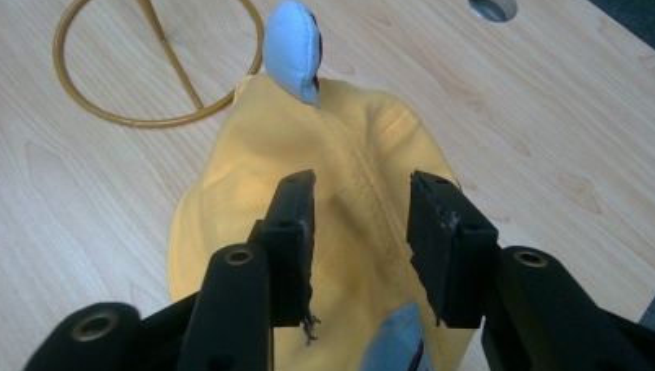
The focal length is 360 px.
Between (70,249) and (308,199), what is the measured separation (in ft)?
0.70

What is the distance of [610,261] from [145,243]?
1.086 ft

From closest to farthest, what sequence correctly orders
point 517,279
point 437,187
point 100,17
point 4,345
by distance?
point 517,279, point 437,187, point 4,345, point 100,17

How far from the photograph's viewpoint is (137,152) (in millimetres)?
250

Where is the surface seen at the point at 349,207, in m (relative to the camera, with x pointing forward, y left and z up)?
(0.106, -0.007, -0.007)

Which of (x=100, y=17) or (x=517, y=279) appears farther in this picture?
(x=100, y=17)

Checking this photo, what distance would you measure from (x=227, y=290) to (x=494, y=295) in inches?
2.09

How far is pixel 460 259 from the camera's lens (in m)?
0.07

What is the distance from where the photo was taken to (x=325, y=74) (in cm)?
29.0

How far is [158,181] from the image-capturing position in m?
0.24

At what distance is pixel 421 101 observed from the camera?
0.29 m

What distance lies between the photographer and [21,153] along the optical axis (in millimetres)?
241

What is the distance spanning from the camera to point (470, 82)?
30.4 centimetres

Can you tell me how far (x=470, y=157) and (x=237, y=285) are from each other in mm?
255

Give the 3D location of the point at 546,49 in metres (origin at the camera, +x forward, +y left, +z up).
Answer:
(0.328, -0.204, 0.127)

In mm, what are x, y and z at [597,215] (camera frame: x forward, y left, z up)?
(274, -210, -24)

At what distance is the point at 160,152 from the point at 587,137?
343 millimetres

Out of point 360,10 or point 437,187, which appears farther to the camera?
point 360,10

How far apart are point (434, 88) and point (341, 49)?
0.280 feet

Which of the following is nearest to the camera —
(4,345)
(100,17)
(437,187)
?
(437,187)

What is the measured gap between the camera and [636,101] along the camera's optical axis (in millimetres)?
318

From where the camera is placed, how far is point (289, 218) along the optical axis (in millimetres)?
77

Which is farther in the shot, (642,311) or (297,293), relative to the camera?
(642,311)
